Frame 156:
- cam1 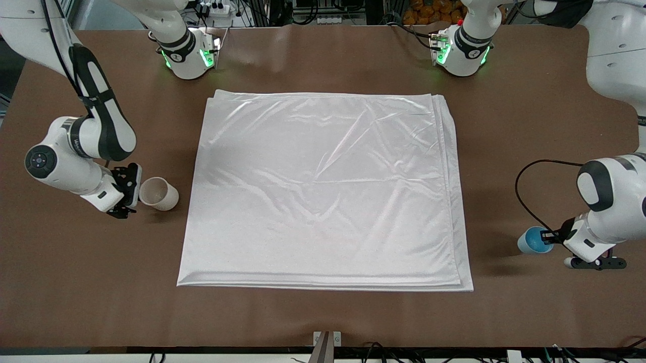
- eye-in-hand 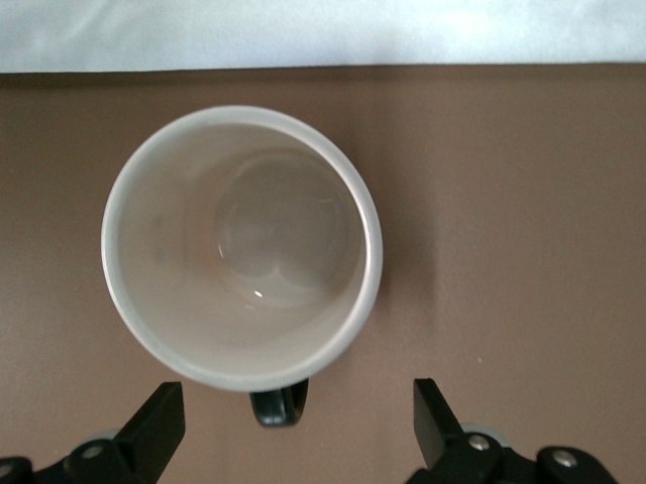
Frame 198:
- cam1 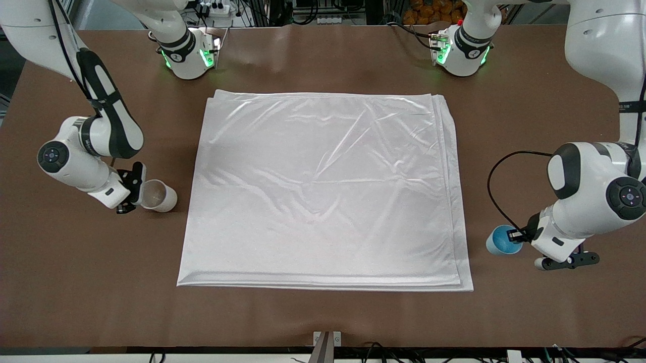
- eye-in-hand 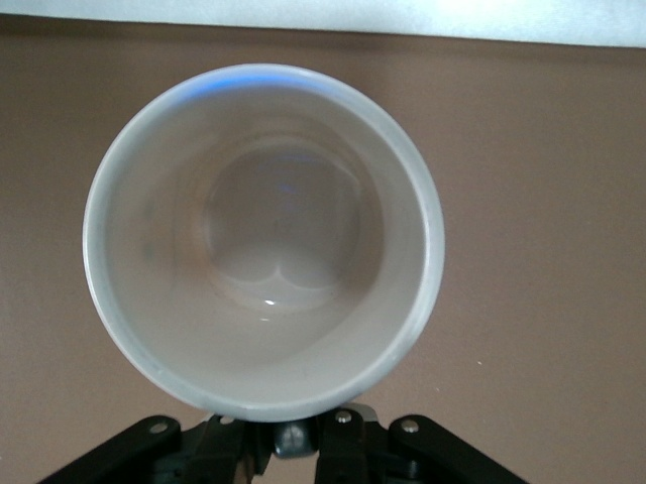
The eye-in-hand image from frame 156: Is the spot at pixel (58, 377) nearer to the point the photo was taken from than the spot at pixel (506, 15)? Nope
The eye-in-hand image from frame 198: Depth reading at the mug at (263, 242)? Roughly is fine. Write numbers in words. Eighteen centimetres
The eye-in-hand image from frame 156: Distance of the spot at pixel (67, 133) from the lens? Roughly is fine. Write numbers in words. Twenty-two centimetres
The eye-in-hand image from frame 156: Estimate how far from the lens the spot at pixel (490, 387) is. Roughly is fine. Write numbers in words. Twenty-two centimetres
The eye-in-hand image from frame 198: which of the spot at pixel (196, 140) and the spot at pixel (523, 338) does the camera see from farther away The spot at pixel (523, 338)
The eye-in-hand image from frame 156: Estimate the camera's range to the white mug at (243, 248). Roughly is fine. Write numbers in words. Twenty-two centimetres
